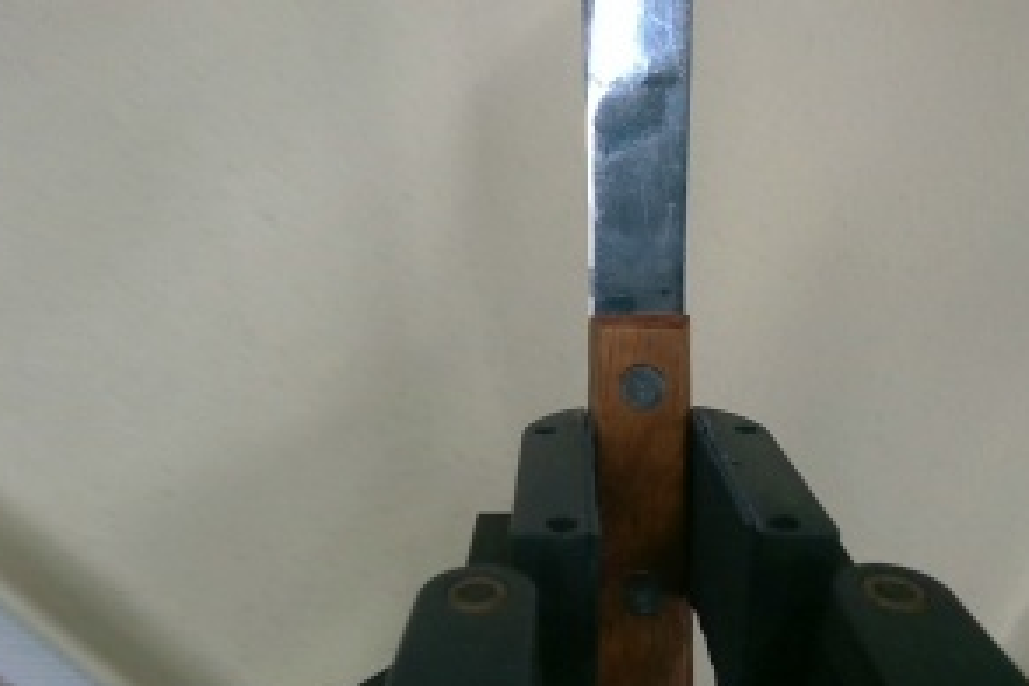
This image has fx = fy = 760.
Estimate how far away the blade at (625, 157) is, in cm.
9.3
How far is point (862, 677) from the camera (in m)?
0.061
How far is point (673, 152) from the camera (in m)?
0.092
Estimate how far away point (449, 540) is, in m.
0.146
